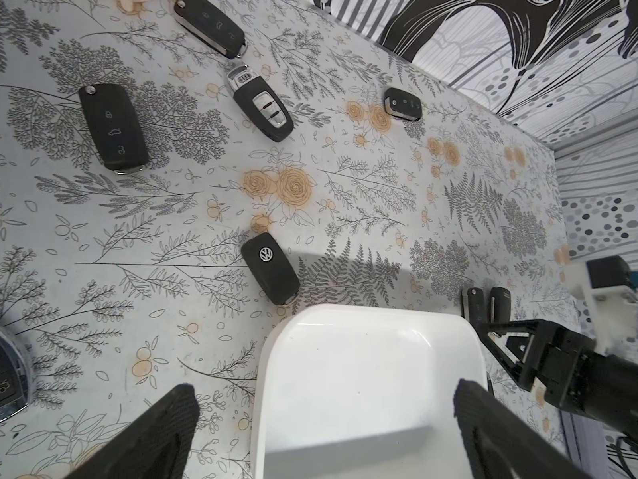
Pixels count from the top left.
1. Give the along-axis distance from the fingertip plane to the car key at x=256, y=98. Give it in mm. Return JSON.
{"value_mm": 248}
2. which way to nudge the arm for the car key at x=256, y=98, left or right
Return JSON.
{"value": "left"}
